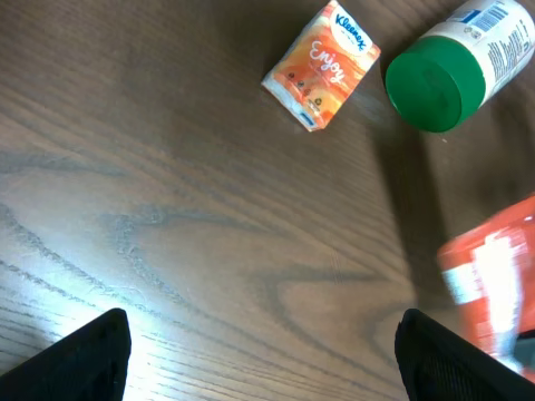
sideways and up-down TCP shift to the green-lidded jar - 5 in to the right / 2 in up.
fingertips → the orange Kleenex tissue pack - 7 in.
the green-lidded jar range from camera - 9 in.
